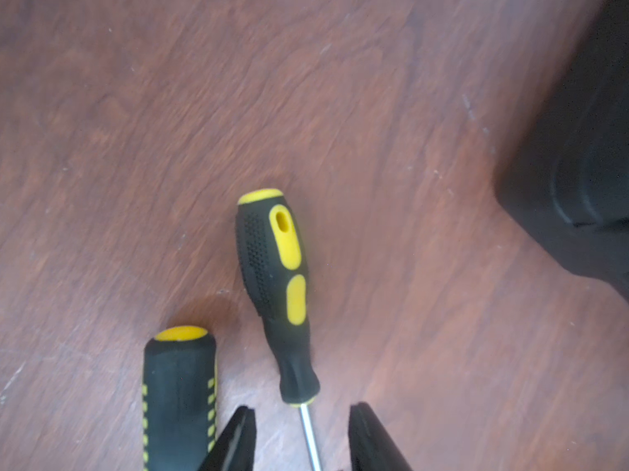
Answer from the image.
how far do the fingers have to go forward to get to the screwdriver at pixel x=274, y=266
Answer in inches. Approximately 1.1 in.
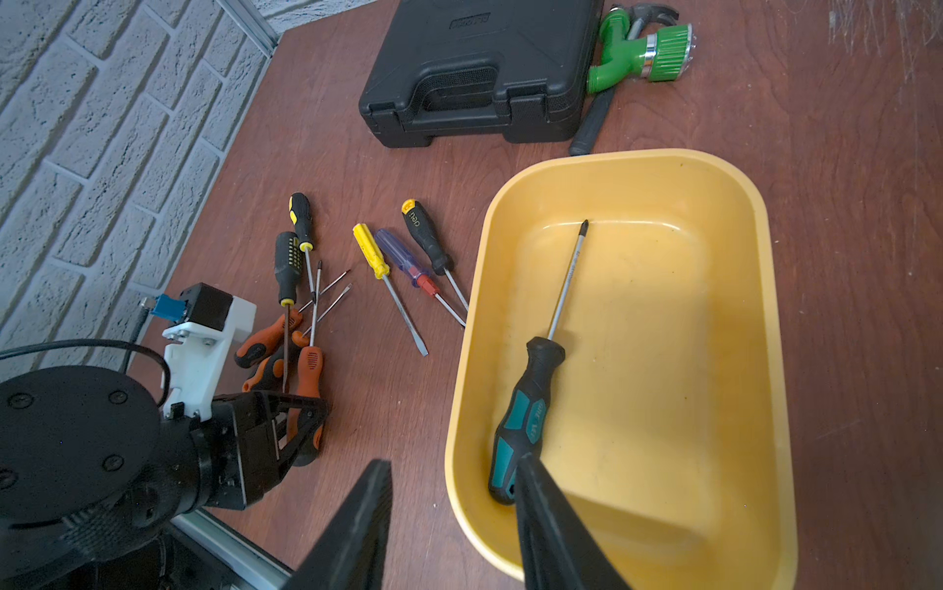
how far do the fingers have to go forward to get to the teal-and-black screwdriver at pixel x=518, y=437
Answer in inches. Approximately 3.7 in.
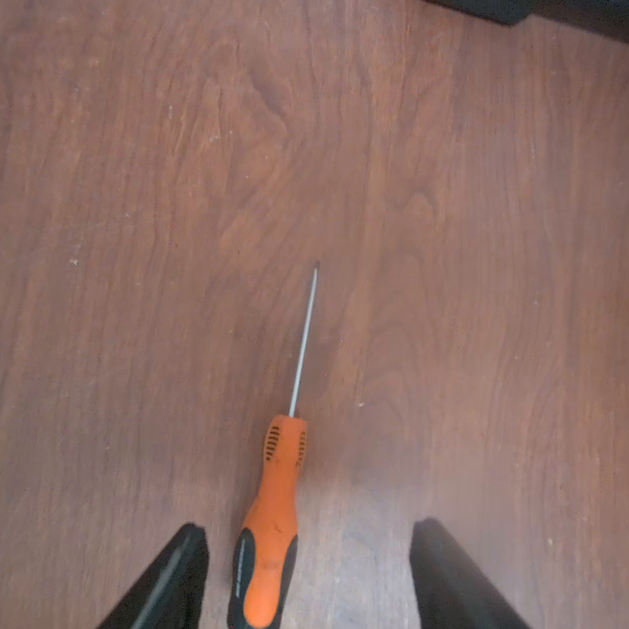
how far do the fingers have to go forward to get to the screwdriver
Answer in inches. Approximately 1.1 in.
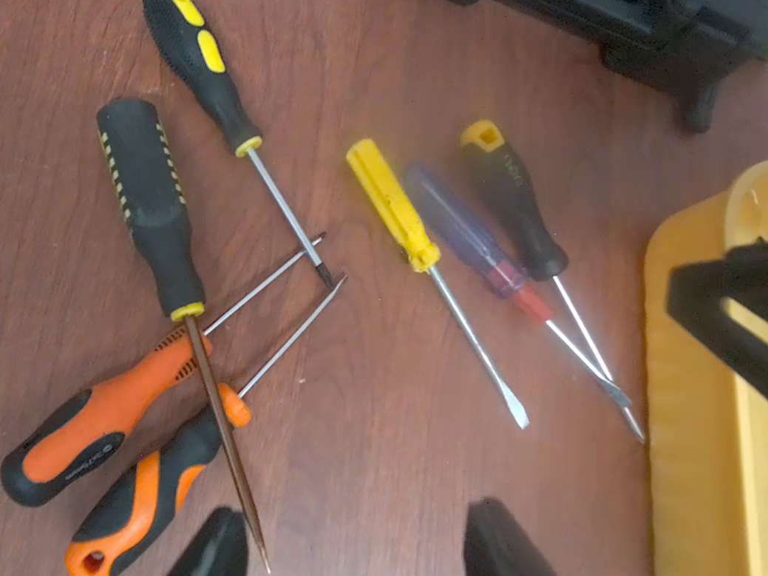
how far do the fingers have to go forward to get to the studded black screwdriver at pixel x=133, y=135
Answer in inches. Approximately 5.6 in.
